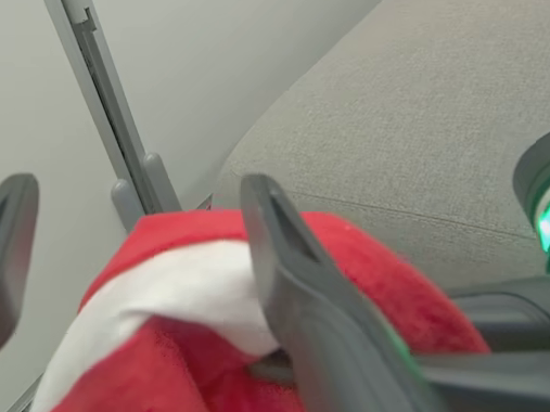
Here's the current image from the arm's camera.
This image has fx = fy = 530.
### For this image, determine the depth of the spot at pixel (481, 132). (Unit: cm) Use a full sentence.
The distance from the camera to the spot at pixel (481, 132) is 50.1 cm.

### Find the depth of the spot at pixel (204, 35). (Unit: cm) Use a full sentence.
Seen from the camera, the spot at pixel (204, 35) lies at a depth of 91.5 cm.

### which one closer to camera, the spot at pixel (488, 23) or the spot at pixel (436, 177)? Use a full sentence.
Of the spot at pixel (488, 23) and the spot at pixel (436, 177), the one in front from the camera's view is the spot at pixel (436, 177).

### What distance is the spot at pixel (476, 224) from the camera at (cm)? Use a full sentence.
The distance from the camera to the spot at pixel (476, 224) is 45.1 cm.

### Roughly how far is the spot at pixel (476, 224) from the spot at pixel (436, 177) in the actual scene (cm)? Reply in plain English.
Straight-line distance, the spot at pixel (476, 224) to the spot at pixel (436, 177): 5.4 cm.

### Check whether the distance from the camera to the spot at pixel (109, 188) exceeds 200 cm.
Nope

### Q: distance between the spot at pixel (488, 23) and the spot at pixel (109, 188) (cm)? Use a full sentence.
The distance of the spot at pixel (488, 23) from the spot at pixel (109, 188) is about 54.6 cm.

